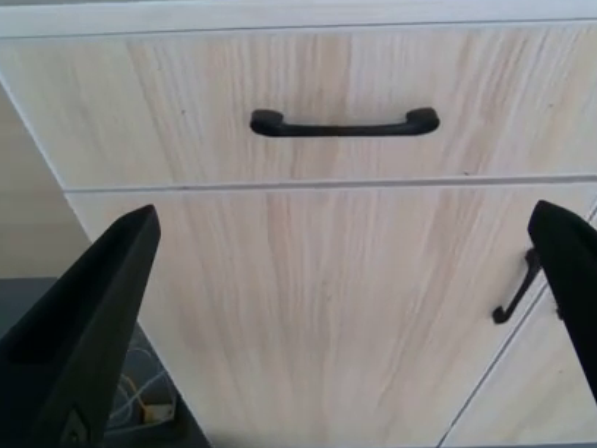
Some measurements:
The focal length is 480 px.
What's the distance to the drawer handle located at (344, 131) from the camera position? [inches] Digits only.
13.8

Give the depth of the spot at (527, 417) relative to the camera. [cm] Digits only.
89.6

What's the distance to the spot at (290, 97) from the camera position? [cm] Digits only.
34.0

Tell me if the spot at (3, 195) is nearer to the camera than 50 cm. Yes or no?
No

